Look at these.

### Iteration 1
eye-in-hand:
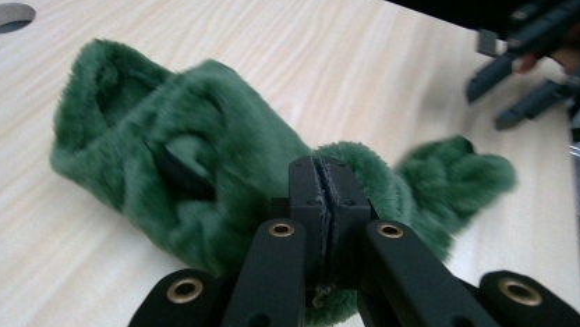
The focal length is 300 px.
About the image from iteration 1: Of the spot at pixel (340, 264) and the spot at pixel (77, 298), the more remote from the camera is the spot at pixel (77, 298).
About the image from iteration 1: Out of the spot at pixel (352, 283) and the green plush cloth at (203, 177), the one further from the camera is the green plush cloth at (203, 177).

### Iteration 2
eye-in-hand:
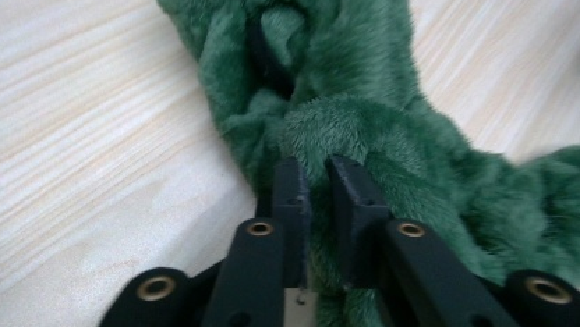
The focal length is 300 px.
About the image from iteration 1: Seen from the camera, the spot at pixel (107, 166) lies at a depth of 0.17 m.

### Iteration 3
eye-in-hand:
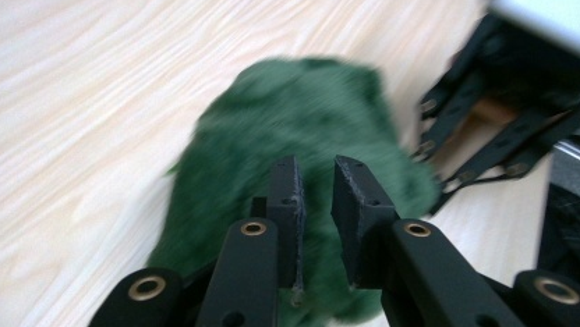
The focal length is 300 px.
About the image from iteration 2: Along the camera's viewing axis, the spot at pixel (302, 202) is 0.08 m out.
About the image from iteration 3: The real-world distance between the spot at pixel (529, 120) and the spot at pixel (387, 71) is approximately 0.14 m.

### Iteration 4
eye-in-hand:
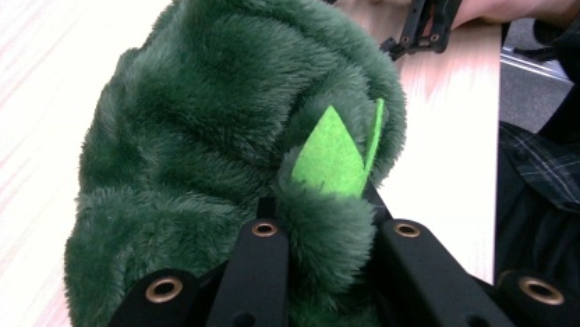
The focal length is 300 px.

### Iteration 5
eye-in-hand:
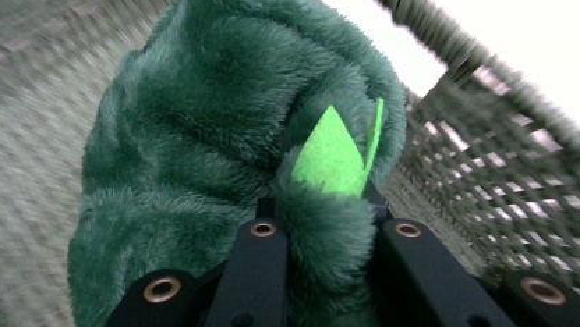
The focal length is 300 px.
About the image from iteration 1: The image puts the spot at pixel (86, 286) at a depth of 0.17 m.

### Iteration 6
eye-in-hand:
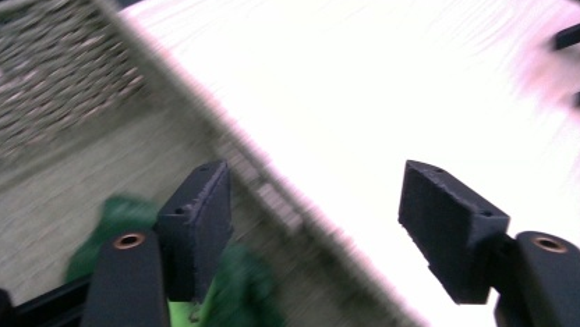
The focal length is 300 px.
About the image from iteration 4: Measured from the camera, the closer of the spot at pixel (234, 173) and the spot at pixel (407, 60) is the spot at pixel (234, 173).
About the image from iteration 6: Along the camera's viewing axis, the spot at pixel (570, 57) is 0.37 m out.
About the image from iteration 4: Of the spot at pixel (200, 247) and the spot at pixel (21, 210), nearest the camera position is the spot at pixel (200, 247).
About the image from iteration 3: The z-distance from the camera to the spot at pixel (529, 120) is 0.15 m.
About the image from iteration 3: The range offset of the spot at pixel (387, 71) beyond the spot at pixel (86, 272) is 0.11 m.
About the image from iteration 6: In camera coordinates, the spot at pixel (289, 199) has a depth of 0.14 m.
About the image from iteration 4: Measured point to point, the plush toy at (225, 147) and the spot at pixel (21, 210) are 0.20 m apart.
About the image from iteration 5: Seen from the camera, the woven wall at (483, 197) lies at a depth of 0.15 m.
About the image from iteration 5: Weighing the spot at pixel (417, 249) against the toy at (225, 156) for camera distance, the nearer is the spot at pixel (417, 249).
